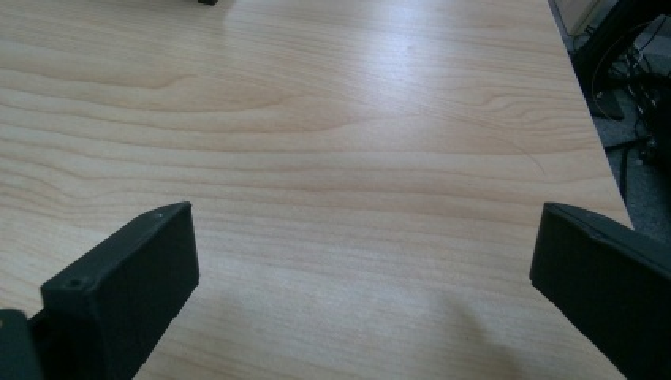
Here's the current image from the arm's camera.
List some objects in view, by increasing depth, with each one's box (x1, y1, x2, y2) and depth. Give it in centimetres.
black cable: [619, 146, 633, 204], 107.0 cm
black cable: [627, 55, 638, 79], 127.7 cm

